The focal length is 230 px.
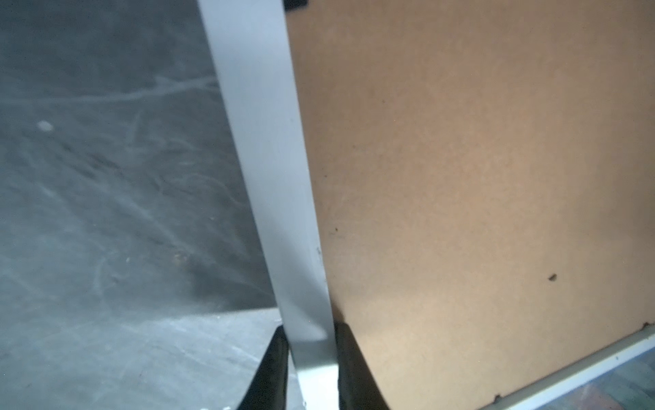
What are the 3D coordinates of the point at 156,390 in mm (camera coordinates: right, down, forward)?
(-74, 79, 105)

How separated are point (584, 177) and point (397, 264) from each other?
0.282 ft

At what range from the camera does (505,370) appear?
0.13m

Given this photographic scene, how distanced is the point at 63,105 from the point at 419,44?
0.353 ft

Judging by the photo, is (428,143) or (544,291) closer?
(428,143)

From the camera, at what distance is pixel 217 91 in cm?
7.5

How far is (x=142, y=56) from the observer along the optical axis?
2.70 inches

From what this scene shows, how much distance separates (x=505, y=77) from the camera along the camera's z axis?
0.07 m

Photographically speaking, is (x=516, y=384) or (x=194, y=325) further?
(x=516, y=384)

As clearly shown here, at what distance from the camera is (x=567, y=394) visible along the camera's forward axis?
0.14 m

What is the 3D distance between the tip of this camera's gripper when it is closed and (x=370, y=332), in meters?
0.03

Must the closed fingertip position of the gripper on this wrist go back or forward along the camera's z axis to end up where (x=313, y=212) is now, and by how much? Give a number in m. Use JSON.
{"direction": "back", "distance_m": 0.023}

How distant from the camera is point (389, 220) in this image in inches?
3.38

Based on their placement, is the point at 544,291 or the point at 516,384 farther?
the point at 516,384

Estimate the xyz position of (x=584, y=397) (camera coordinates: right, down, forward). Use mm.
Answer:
(182, 119, 153)

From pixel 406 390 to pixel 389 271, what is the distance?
72mm

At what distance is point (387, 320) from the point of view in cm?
10.3

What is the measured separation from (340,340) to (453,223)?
0.06 metres

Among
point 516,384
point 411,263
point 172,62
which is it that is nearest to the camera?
point 172,62

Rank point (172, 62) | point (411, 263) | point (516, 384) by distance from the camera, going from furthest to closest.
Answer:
point (516, 384) → point (411, 263) → point (172, 62)

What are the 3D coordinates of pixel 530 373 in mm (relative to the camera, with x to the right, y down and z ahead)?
(126, 91, 132)

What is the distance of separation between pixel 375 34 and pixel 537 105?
0.07 metres

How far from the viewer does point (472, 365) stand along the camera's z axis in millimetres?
122

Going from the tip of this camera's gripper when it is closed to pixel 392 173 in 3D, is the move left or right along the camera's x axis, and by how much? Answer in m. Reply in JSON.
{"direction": "right", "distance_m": 0.028}

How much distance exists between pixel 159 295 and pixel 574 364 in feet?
0.76

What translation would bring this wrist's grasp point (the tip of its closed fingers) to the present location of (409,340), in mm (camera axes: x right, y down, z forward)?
(47, 9, 16)

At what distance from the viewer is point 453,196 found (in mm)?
86
